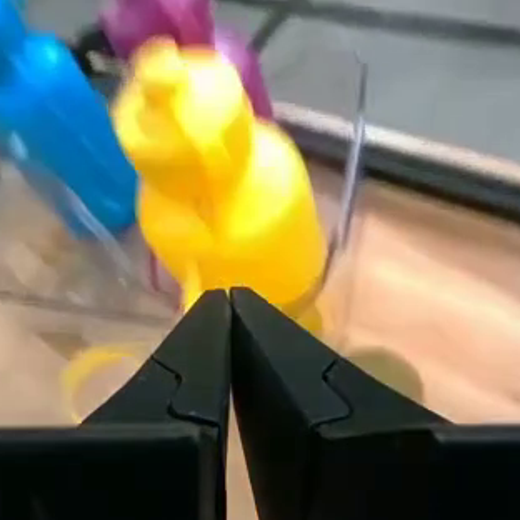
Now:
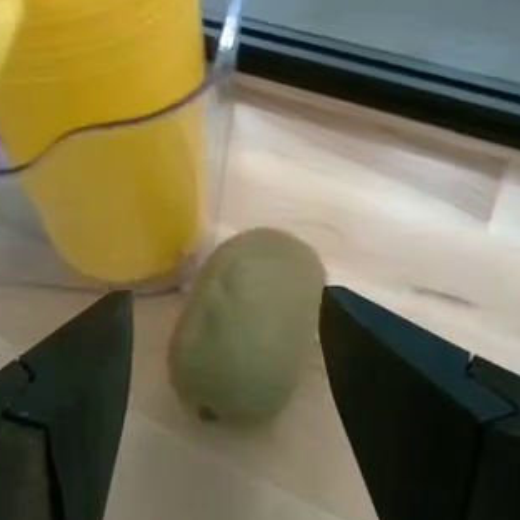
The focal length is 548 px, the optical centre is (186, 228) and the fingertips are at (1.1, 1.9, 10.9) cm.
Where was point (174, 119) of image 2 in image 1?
[306, 299]
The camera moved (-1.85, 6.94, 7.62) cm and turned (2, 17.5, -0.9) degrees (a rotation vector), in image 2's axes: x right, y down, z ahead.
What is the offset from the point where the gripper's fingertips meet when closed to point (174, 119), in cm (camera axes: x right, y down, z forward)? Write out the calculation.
In image 1: (306, 299)
Lens distortion: small
Corrected for the turn = (306, 299) rotated by (-2, -17.5, 0.9) degrees = (136, 318)
Parallax in y = 318 - 119 = 199 px
Pixels from centre = 318 - 228 = 90 px
Depth = (focal length * move down - pixels from centre * move ahead) / parallax = (548 * 6.94 - 90 * 7.62) / 199 = (3803.12 - 685.8) / 199 = 3117.32 / 199 = 15.7 cm
Right of the camera = (x - centre x) * depth / focal length = (174 - 186) * 15.7 / 548 = -0.3 cm
Down from the camera = (y - centre y) * depth / focal length = (119 - 228) * 15.7 / 548 = -3.1 cm
Offset = (right, down, depth) - fingertips = (-0.3, -3.1, 15.7) - (1.1, 1.9, 10.9) = (-1.4, -5.0, 4.8) cm
If I closed now, would that point be between the fingertips? no
